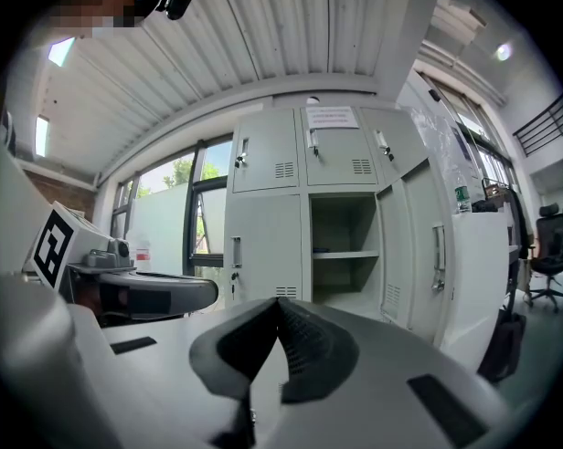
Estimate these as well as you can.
- Which one's further back, the surface at column 331, row 207 or the surface at column 199, row 123? Reply in plain English.
- I think the surface at column 199, row 123.
- What's the length of the vector from the surface at column 331, row 207 to the surface at column 355, row 132? Reply in plain English.
- They're about 353 mm apart.
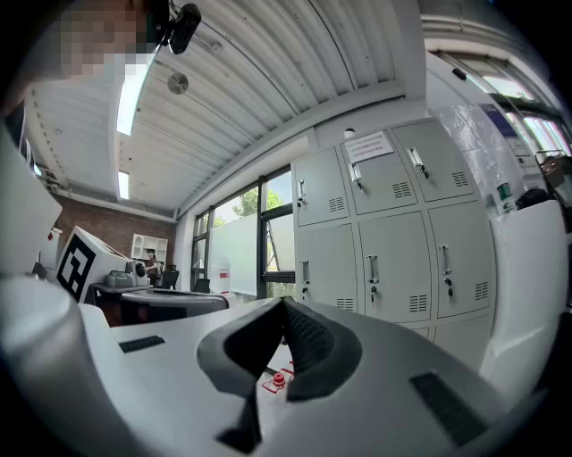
- Which one's further back, the surface at column 314, row 105 or the surface at column 361, row 220? Reply in plain English.
- I think the surface at column 314, row 105.
- What's the length of the vector from the surface at column 298, row 311 to the surface at column 323, row 162? Reply in plain English.
- They're about 760 mm apart.
